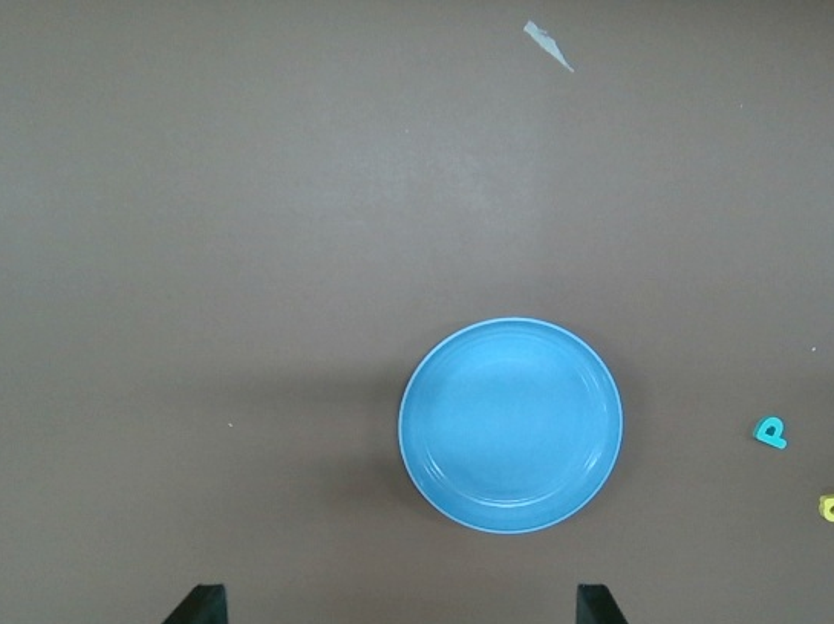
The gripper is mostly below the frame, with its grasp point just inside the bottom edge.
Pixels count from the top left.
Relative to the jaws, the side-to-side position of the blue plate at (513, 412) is 7.5 centimetres to the right.
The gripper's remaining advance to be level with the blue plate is 37.2 centimetres.
